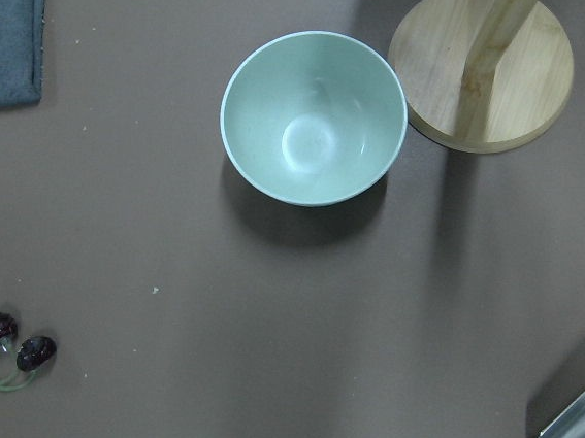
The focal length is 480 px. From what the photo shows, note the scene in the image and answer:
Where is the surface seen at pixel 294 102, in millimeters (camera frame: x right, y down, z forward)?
(2, -94, 387)

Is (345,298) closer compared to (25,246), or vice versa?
(345,298)

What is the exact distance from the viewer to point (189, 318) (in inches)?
14.71

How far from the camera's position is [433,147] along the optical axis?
388mm

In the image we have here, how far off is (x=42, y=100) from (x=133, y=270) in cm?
17.8

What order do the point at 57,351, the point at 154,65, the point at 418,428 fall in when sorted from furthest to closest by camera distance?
the point at 154,65, the point at 57,351, the point at 418,428

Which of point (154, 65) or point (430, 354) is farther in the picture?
point (154, 65)

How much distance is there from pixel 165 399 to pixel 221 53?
291 mm

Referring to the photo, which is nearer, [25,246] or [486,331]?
[486,331]

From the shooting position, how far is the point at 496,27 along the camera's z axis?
325 mm

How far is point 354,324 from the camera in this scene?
363 mm

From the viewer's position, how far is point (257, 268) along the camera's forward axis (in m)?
0.378

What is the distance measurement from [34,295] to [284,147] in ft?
0.771

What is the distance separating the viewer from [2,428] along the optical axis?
0.367 meters

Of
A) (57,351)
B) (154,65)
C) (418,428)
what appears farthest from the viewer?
(154,65)

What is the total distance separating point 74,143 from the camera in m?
0.413

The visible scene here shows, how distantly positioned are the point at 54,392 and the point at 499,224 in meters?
0.370

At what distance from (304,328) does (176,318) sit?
101 mm

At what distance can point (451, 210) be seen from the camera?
0.375 meters

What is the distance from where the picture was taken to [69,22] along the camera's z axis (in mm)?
440

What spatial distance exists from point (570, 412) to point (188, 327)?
0.279 meters

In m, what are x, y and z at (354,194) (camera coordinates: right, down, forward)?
(0.042, -0.017, 0.325)

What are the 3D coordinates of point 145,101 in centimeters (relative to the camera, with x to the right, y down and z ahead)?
(-12.7, -10.2, 41.7)
